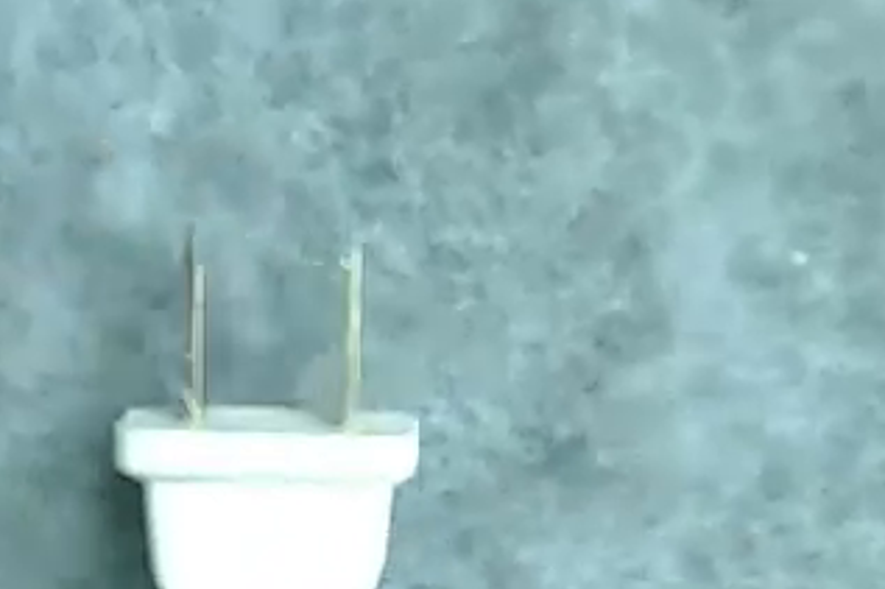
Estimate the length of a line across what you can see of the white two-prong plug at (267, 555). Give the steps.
Actual size ≈ 2.0 cm
Edge pixels: (158, 586), (390, 522)
Size in pixels = √((390 − 158)² + (586 − 522)²) = 241 px
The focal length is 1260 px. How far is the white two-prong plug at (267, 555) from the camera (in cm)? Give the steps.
Depth = focal length × actual size ÷ size in pixels = 1260 × 2.0 ÷ 241 = 10.5 cm
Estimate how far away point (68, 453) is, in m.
0.117
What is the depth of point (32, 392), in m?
0.115
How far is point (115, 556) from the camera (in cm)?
12.2
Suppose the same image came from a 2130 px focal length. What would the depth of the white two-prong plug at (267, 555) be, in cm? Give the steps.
Depth = focal length × actual size ÷ size in pixels = 2130 × 2.0 ÷ 241 = 17.7 cm
